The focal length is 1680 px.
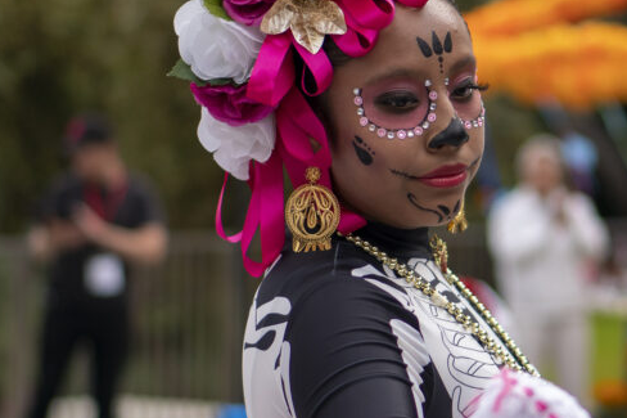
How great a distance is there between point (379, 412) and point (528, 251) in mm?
8444

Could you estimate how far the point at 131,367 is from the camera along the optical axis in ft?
36.7

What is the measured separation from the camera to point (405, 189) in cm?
226

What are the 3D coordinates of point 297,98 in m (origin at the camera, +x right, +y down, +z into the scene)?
(-0.02, -0.15, 2.31)

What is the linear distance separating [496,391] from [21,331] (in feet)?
28.1

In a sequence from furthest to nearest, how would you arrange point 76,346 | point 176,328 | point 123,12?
point 123,12, point 176,328, point 76,346

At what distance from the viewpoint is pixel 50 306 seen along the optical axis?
8685 mm

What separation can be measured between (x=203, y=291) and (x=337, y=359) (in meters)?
9.02

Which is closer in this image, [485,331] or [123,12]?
[485,331]

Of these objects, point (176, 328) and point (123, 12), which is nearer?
point (176, 328)

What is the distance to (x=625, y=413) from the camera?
11261 millimetres

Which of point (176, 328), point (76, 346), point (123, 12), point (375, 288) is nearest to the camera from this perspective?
point (375, 288)

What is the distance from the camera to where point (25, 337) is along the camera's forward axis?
33.1ft

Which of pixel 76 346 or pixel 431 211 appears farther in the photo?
pixel 76 346

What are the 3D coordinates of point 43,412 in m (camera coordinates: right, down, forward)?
(-1.35, 1.02, 8.55)

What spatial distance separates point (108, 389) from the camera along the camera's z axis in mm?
8592

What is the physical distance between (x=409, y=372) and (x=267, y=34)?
0.50m

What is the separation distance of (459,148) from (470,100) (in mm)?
89

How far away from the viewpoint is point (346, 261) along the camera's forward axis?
2233mm

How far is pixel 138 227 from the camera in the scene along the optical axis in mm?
8809

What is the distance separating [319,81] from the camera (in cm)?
224

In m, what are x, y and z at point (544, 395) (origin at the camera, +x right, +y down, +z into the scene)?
(0.24, 0.20, 1.75)

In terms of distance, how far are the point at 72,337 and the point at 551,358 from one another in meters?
3.39
